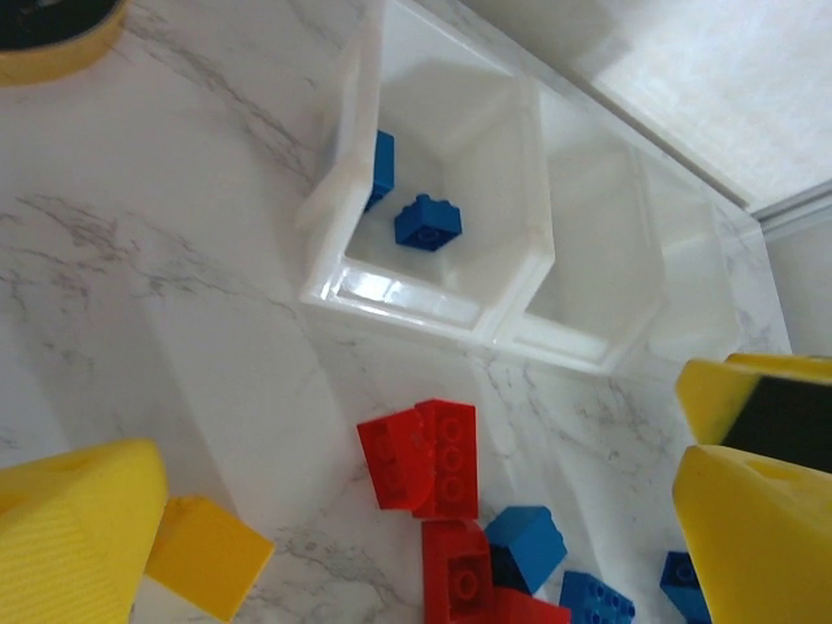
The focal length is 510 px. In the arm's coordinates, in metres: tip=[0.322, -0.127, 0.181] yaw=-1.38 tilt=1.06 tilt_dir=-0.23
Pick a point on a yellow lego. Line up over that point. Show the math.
Yellow lego: at (209, 558)
Going straight down, the gripper lands at: (212, 494)
Offset right in the image ≈ 0.003 m
Offset up in the image ≈ -0.023 m
Image right, in the arm's axes = (cos(yaw), sin(yaw)) = (cos(-1.38), sin(-1.38)) = (0.190, -0.982)
Image up, in the arm's axes = (-sin(yaw), cos(yaw)) = (0.982, 0.190)
Move = offset right * image right + offset up * image up = 0.003 * (0.190, -0.982) + (-0.023) * (0.982, 0.190) = (-0.022, -0.007) m
Target = tip + move = (0.322, -0.127) + (-0.022, -0.007) = (0.300, -0.134) m
Length of the move = sqrt((-0.022)^2 + (-0.007)^2) = 0.023 m
Lined up to begin with (within 0.02 m)? 0.023 >= 0.02, so no
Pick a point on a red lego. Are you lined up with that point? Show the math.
Red lego: at (455, 545)
Going straight down, the gripper lands at: (212, 494)
Offset right in the image ≈ 0.130 m
Offset up in the image ≈ -0.019 m
Image right, in the arm's axes = (cos(yaw), sin(yaw)) = (cos(-1.38), sin(-1.38)) = (0.190, -0.982)
Image up, in the arm's axes = (-sin(yaw), cos(yaw)) = (0.982, 0.190)
Move = offset right * image right + offset up * image up = 0.130 * (0.190, -0.982) + (-0.019) * (0.982, 0.190) = (0.006, -0.131) m
Target = tip + move = (0.322, -0.127) + (0.006, -0.131) = (0.328, -0.258) m
Length of the move = sqrt(0.006^2 + (-0.131)^2) = 0.131 m
Lined up (within 0.02 m)? 0.131 >= 0.02, so no
